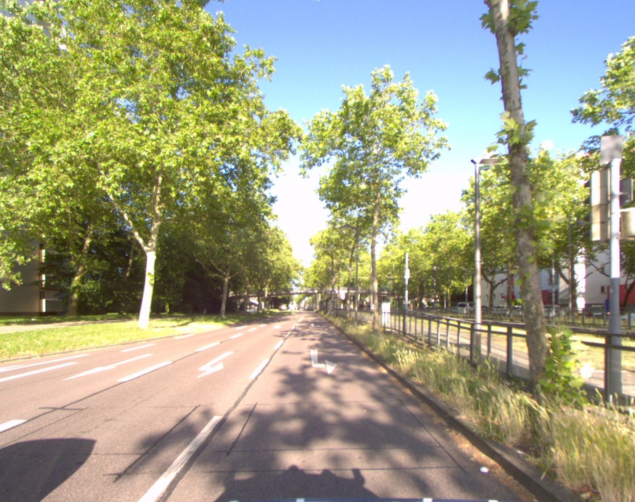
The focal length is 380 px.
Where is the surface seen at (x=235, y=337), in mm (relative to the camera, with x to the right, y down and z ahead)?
(-4783, 4919, 20715)

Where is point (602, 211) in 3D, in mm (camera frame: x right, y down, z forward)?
(4261, -553, 6081)

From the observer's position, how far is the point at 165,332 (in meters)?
21.4

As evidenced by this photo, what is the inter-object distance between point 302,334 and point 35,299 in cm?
3460

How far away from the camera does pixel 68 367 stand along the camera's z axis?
10.7 metres

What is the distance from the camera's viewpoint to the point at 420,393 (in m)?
6.31

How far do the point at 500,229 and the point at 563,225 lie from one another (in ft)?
103

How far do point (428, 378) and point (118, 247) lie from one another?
3897 centimetres

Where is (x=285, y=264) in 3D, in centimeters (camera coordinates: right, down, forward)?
(-556, 223, 6028)

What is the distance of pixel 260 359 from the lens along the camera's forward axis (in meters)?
11.7

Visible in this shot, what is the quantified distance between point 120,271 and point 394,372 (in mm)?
44993

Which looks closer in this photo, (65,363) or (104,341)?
(65,363)

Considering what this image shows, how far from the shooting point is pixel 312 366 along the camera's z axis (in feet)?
33.6

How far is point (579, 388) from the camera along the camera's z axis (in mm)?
3855

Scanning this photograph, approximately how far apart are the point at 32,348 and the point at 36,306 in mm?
33168

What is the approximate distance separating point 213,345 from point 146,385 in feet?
27.3

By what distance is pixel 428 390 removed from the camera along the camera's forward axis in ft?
20.6

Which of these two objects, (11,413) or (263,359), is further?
(263,359)

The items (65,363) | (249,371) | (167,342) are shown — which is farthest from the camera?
(167,342)

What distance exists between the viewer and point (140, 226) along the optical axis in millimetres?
27028

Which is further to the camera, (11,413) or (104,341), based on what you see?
(104,341)

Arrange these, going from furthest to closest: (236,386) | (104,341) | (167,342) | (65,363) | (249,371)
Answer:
(167,342), (104,341), (65,363), (249,371), (236,386)

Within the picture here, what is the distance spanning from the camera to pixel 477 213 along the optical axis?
26.9 feet
